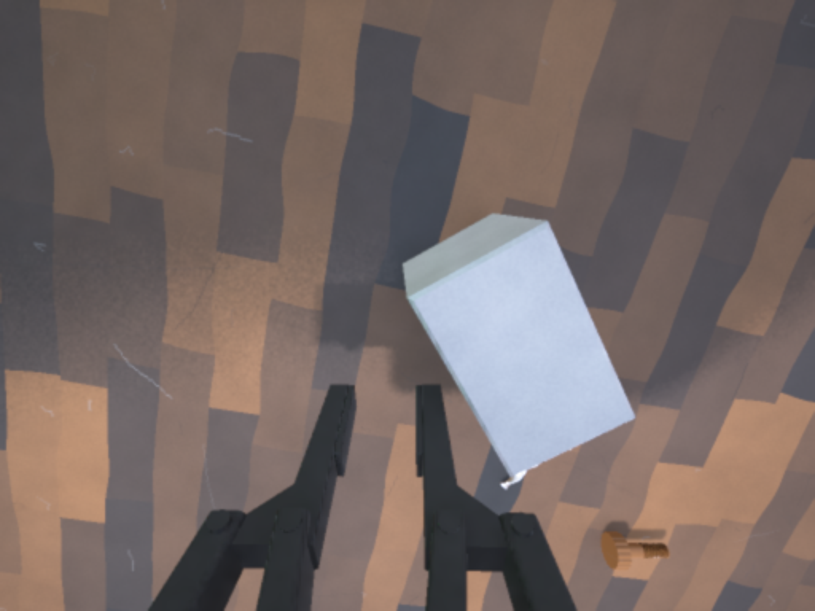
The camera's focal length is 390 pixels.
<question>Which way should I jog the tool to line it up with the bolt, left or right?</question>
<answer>Right</answer>
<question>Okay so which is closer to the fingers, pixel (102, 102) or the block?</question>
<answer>The block</answer>
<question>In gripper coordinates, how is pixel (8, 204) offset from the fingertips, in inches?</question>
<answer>Left: 5.1 in, up: 2.0 in, forward: 1.5 in</answer>
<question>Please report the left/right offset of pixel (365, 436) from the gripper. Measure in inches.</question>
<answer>Left: 0.4 in</answer>
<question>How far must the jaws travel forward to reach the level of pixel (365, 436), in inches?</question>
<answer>0.8 in</answer>
